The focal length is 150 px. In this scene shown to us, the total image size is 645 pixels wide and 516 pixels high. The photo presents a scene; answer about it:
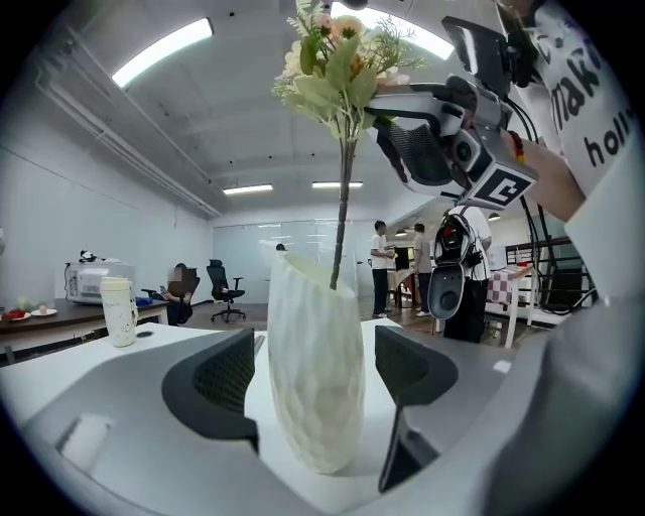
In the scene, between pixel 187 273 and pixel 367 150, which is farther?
pixel 367 150

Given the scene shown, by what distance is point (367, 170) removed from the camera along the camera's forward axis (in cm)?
409.1

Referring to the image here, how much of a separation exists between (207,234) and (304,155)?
12.252ft

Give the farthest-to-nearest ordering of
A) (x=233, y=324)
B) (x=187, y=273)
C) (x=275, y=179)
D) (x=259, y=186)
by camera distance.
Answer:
(x=275, y=179), (x=259, y=186), (x=233, y=324), (x=187, y=273)

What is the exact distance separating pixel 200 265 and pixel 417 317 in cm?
545.7

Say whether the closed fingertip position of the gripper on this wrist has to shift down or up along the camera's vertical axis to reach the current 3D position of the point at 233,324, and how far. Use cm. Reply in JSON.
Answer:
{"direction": "down", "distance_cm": 123.7}

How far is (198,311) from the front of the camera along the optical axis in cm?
289.1

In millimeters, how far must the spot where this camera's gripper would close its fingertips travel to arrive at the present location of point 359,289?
4830

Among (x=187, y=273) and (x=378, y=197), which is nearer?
(x=187, y=273)

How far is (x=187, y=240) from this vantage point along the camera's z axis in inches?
126.99

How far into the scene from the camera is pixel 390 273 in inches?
120.90

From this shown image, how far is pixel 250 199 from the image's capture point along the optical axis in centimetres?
448.3

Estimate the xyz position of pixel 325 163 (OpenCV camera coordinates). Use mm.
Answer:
(116, -2401, 3630)

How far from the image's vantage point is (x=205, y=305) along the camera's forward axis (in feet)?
11.414

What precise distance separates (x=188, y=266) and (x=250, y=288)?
5.956ft

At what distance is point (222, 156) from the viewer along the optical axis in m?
2.996

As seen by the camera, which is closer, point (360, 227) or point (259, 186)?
point (259, 186)

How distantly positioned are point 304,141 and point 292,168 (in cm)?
83.0

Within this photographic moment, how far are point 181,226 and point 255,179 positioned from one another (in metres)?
2.427

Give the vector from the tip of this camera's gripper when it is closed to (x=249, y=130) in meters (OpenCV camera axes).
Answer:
(-1.487, -2.653, 2.350)

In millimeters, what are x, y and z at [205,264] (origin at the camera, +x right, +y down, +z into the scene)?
(-3436, 282, 3884)

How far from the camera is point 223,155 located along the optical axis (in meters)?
2.974

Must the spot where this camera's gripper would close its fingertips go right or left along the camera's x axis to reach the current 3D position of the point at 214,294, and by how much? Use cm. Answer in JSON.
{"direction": "left", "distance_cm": 210.2}

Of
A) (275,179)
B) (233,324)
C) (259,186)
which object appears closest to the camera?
(233,324)

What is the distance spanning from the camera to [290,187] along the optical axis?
15.228 feet

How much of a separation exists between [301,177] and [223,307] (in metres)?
4.342

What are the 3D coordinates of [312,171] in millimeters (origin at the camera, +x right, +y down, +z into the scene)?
(-223, -2436, 4102)
